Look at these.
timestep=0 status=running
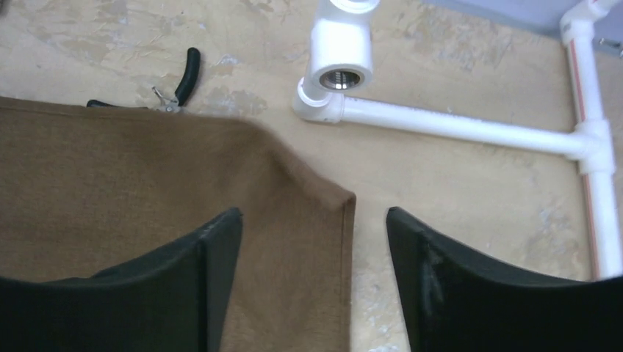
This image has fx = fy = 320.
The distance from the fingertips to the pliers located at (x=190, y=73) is 24 cm.
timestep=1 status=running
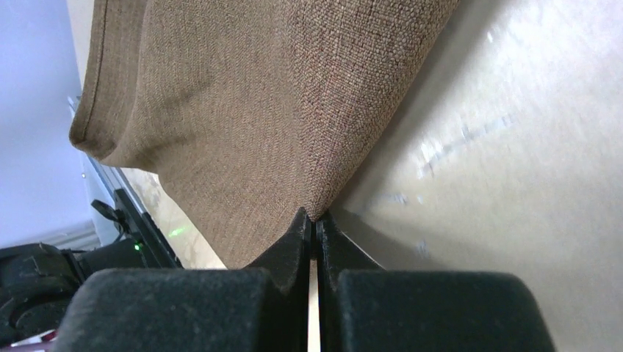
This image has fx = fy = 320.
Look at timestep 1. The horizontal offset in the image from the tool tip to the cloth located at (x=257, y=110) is 3 cm left.
